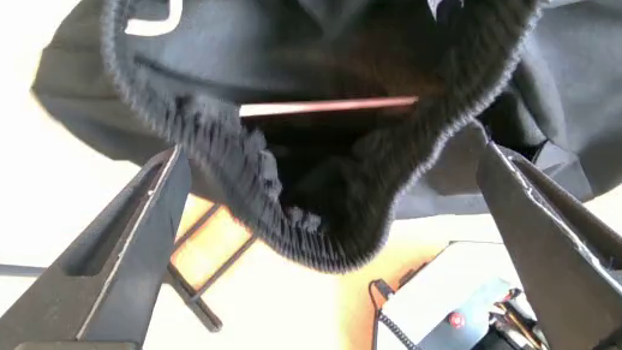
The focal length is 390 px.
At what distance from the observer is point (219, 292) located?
124.9 cm

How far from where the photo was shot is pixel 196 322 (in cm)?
123.4

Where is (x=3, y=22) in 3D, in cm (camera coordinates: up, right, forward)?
(24.0, -48.5, 60.8)

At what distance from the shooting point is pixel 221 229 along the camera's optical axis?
130.0cm

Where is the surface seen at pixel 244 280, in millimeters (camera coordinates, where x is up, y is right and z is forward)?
(-337, -213, 1249)

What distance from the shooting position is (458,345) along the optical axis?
2.877ft

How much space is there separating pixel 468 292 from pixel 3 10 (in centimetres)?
102.7

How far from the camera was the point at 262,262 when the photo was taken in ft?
4.114

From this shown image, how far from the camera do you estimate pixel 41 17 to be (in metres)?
0.645

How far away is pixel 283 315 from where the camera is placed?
120.1 cm

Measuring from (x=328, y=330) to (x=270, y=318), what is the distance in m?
0.181

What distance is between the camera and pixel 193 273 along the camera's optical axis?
127.5cm

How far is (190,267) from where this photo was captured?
128.2 centimetres

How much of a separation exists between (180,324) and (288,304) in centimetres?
35.5

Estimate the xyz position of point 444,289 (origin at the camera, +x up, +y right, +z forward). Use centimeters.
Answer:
(-26.2, 30.7, 90.3)

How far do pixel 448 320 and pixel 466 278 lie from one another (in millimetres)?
104
